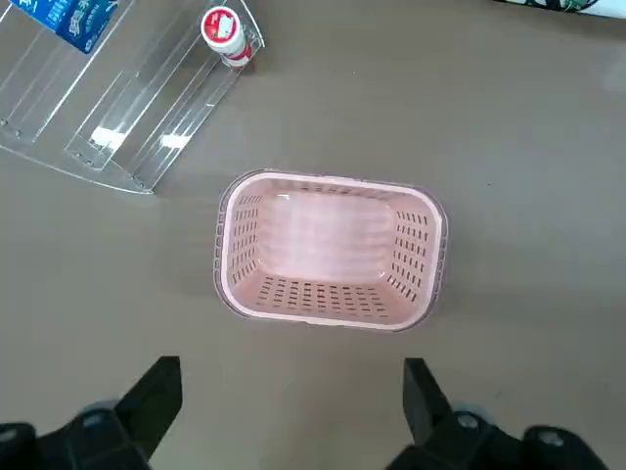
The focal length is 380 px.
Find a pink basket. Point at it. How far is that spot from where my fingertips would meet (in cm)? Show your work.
Where the fingertips would meet: pixel (294, 363), depth ≈ 15.6 cm
Pink basket: pixel (320, 250), depth ≈ 66.6 cm
Ahead = object depth − fingertip depth = 66.6 − 15.6 = 51.0 cm
Right of the fingertips ≈ 1.8 cm
Down from the fingertips ≈ -3.4 cm
Straight-line distance = √(ahead² + right² + down²) = √(51.0² + 1.8² + (-3.4)²) = 51.1 cm
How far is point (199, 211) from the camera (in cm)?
65.9
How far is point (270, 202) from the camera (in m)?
0.650
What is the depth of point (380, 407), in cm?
71.4
